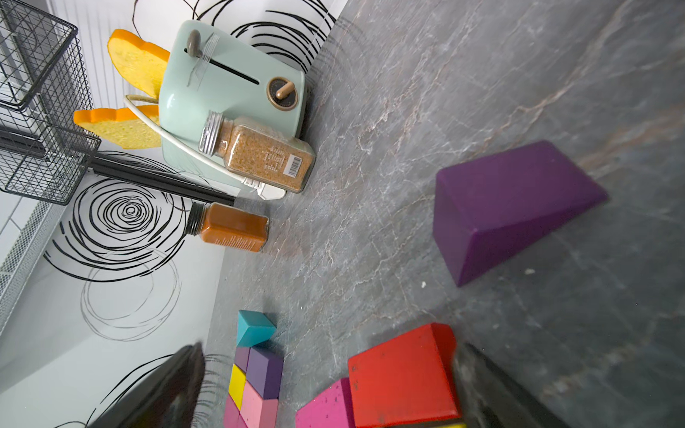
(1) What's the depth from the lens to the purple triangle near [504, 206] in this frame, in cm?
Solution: 8.7 cm
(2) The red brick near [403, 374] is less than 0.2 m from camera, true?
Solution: yes
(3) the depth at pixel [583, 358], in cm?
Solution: 8.0 cm
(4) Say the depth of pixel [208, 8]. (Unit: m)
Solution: 0.379 m
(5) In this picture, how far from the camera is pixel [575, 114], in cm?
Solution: 9.6 cm
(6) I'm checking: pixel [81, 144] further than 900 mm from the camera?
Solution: no
